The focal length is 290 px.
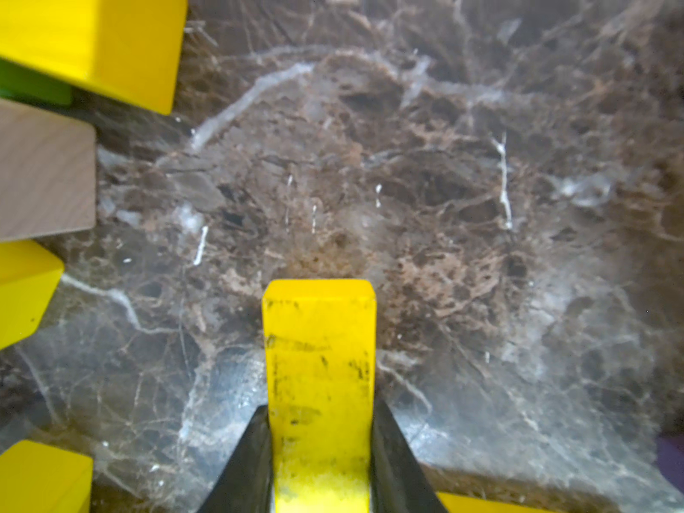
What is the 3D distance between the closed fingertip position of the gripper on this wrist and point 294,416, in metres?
0.019

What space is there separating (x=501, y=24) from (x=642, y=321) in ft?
0.307

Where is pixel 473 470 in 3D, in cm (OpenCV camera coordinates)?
(4.6, 7.2, 10.7)

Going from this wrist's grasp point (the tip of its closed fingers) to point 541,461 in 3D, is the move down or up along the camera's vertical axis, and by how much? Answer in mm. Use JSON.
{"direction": "down", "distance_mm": 17}

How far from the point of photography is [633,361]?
0.100m

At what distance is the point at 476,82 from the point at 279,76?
5.5 cm

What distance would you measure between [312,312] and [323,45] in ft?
0.223

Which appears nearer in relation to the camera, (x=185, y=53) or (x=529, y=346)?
(x=185, y=53)

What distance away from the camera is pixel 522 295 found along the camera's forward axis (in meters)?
0.095

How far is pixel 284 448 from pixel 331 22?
0.111m

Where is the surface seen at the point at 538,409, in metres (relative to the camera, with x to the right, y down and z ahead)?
(0.066, 0.048, 0.103)

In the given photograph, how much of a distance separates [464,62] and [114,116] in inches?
3.99

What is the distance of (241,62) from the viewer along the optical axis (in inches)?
3.09

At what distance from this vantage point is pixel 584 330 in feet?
0.320

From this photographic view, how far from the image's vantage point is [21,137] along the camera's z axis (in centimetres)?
6.1

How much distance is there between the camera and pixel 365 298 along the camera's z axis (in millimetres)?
75

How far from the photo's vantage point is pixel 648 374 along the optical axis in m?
0.101

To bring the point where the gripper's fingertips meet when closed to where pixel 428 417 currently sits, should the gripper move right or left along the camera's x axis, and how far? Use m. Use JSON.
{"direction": "right", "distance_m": 0.036}

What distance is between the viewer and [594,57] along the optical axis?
0.082 metres

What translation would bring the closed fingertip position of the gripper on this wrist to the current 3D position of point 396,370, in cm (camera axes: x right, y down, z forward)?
(2.5, -1.4, 0.3)

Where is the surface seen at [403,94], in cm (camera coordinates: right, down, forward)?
(1.7, -4.2, 8.2)

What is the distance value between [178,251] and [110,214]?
0.93 inches

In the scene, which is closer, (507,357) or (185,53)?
(185,53)

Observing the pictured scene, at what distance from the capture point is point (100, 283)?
0.090 metres
